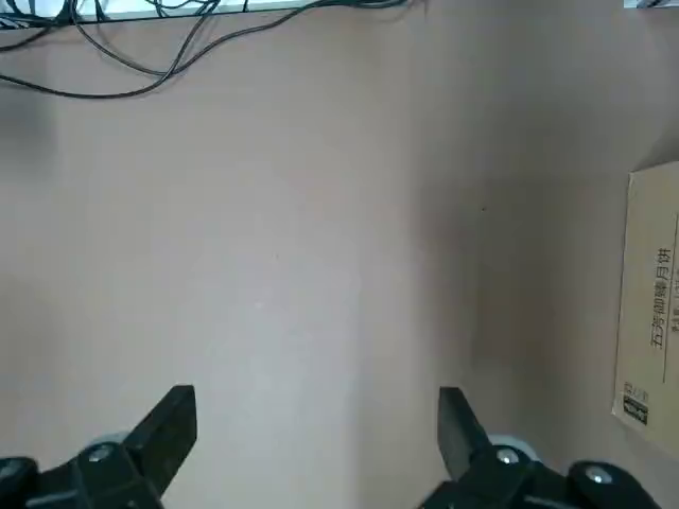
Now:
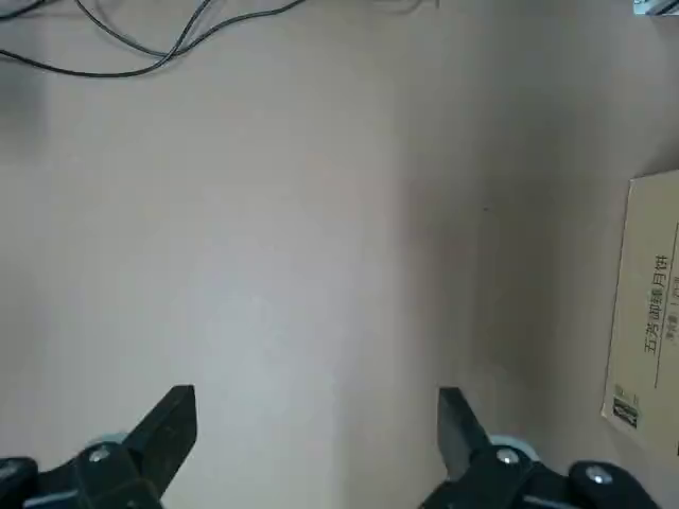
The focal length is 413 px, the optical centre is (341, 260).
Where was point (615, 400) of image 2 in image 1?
[625, 397]
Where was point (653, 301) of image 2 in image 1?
[657, 295]
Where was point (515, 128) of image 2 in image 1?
[509, 128]
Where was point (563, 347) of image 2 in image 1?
[569, 345]
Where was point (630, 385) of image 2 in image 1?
[639, 382]
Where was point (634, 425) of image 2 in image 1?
[645, 422]
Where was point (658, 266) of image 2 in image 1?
[660, 259]
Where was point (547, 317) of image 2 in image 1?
[551, 316]
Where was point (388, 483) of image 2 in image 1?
[398, 487]
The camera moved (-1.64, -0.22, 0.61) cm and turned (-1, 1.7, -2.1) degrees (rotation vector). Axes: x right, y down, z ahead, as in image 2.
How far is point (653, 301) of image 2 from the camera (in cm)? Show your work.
Match in image 1: (657, 295)
Lens distortion: small
With the camera's turn undone = (657, 295) rotated by (1, -1.7, 2.1) degrees = (636, 298)
Parallax in x = 636 − 653 = -17 px
Pixels from centre = 636 − 341 = 295 px
Depth = (focal length × move right − pixels from centre × move ahead) ÷ parallax = (413 × (-1.64) − 295 × 0.61) ÷ (-17) = (-677.32 − 179.95) ÷ (-17) = -857.27 ÷ (-17) = 50.4 cm
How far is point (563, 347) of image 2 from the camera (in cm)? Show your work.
Match in image 1: (569, 345)
Lens distortion: small
With the camera's turn undone = (569, 345) rotated by (1, -1.7, 2.1) degrees = (549, 344)
Parallax in x = 549 − 563 = -14 px
Pixels from centre = 549 − 341 = 208 px
Depth = (focal length × move right − pixels from centre × move ahead) ÷ parallax = (413 × (-1.64) − 208 × 0.61) ÷ (-14) = (-677.32 − 126.88) ÷ (-14) = -804.2 ÷ (-14) = 57.4 cm
